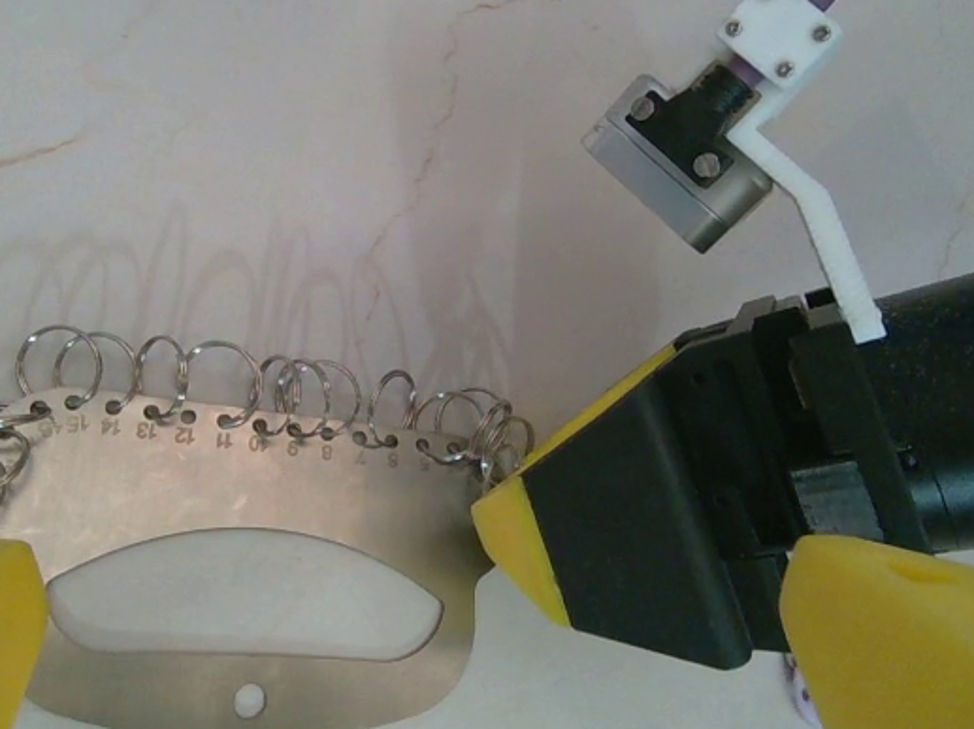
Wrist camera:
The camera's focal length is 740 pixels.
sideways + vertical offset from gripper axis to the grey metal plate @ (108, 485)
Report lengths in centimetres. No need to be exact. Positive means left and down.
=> (+8, +6)
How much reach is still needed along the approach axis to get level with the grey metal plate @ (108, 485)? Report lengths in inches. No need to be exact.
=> 3
